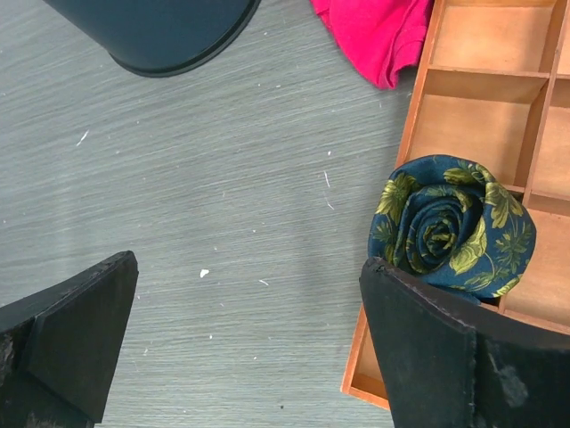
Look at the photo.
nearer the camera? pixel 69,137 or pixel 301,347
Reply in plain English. Pixel 301,347, it seems.
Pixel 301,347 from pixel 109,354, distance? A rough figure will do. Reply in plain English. Roughly 252 millimeters.
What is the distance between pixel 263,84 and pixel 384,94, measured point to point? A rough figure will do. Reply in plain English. My estimate is 123 millimeters.
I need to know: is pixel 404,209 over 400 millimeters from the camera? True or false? false
